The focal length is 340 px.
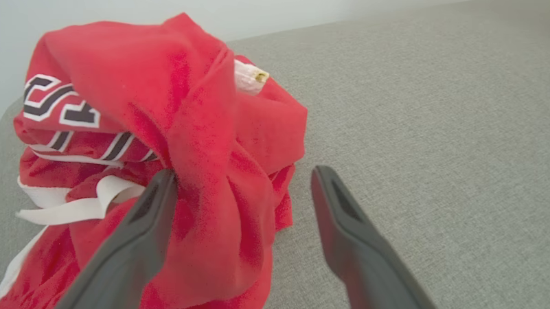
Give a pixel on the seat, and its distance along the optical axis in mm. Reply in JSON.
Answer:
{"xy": [472, 126], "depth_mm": 365}

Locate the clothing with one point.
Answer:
[172,99]

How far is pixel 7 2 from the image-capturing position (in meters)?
0.514

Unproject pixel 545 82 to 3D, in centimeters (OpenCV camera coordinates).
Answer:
(31.7, -8.4, 44.3)

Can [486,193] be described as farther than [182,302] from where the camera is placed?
Yes

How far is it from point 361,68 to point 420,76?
0.223 feet

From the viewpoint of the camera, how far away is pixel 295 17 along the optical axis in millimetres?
849

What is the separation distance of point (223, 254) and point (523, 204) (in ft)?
0.919

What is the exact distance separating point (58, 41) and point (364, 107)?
0.300 m

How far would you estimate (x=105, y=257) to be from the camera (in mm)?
72

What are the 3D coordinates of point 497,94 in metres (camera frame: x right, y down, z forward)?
(0.245, -0.066, 0.414)

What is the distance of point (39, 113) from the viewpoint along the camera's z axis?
0.137 metres

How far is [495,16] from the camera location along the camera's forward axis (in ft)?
1.939

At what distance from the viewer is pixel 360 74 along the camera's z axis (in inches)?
16.61

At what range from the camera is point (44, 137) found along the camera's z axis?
149 mm

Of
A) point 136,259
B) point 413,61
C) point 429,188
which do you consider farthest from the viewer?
point 413,61

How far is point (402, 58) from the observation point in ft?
1.515

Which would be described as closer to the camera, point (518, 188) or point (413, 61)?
point (518, 188)

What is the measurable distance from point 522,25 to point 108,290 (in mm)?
687
